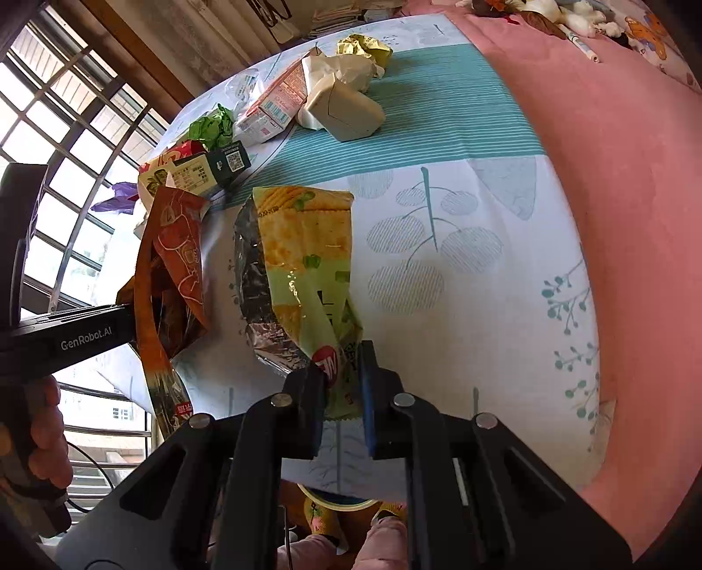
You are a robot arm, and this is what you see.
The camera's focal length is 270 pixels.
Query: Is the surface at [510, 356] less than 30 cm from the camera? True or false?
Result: true
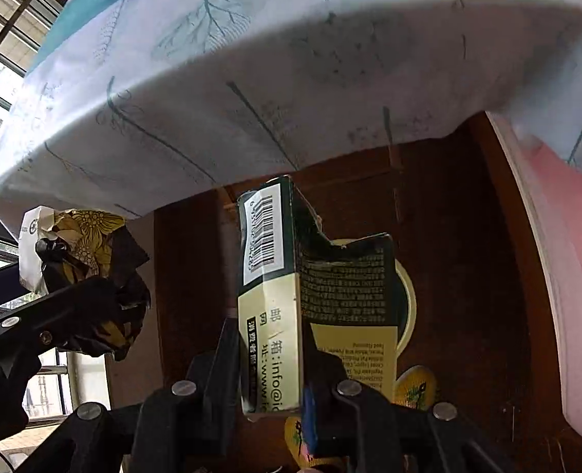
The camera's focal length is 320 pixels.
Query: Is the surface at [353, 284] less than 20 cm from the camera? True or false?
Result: true
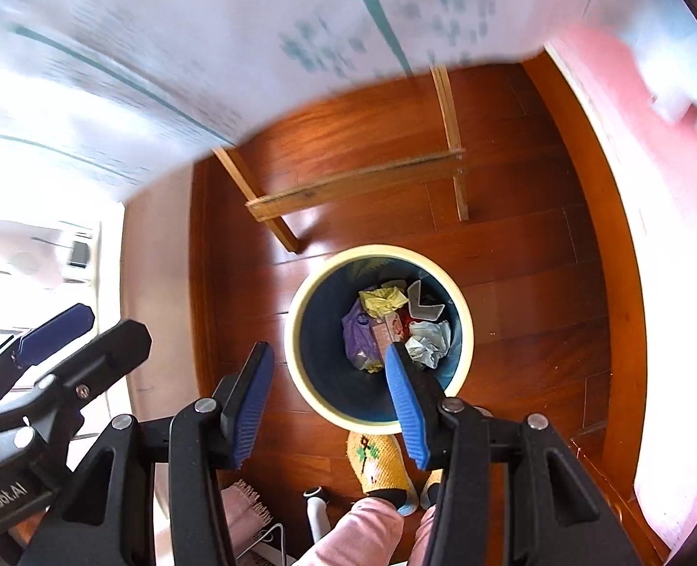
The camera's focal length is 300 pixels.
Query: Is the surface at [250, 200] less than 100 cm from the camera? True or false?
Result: true
